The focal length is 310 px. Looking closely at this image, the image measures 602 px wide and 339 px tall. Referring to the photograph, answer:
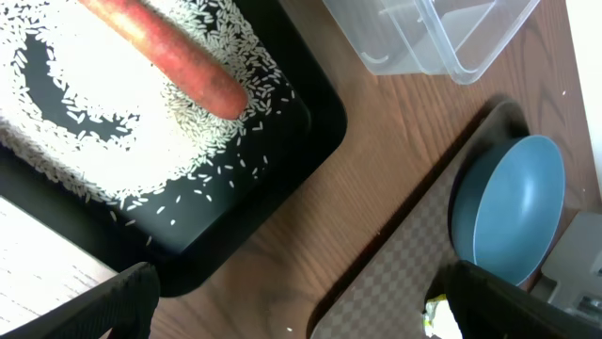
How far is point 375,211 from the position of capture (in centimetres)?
32.4

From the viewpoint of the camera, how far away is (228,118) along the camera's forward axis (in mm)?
210

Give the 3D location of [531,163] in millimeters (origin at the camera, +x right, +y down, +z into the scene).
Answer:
(306, -9, 404)

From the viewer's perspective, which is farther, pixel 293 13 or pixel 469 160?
pixel 469 160

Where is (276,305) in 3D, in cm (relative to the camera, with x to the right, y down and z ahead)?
(-2.5, 12.7, 28.6)

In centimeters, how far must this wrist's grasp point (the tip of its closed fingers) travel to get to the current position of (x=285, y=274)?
20.0

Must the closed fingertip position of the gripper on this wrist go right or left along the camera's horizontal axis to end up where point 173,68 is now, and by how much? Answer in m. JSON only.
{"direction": "left", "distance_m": 0.078}

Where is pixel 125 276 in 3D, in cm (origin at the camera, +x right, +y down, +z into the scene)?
(-4.7, 2.8, 8.0)

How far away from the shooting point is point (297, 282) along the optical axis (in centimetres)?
29.3

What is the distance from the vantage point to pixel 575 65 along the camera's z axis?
47.3 centimetres

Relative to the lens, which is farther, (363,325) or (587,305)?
(587,305)

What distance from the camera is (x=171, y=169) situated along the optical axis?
219 mm

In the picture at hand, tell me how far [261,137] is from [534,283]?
1.865ft

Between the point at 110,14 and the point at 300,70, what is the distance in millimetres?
124

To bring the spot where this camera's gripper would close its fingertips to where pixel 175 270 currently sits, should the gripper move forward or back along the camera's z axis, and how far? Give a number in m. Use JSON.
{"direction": "forward", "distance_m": 0.124}

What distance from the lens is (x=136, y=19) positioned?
0.18 meters

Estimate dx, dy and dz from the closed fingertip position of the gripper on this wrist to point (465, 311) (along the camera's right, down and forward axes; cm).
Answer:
(4.7, 0.6, -0.9)

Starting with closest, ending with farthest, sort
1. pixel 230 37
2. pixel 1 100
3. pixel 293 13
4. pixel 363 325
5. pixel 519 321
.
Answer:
pixel 519 321 < pixel 1 100 < pixel 230 37 < pixel 293 13 < pixel 363 325

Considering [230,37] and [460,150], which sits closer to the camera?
[230,37]

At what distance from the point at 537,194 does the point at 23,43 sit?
0.56m

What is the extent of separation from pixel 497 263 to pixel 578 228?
267 mm

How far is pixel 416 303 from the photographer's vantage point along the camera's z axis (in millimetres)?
375

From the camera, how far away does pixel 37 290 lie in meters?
0.20

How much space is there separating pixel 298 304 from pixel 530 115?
42.0cm

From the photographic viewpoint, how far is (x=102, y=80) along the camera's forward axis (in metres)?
0.19

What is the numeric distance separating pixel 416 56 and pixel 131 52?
19.4 cm

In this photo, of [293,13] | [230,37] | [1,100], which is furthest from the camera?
[293,13]
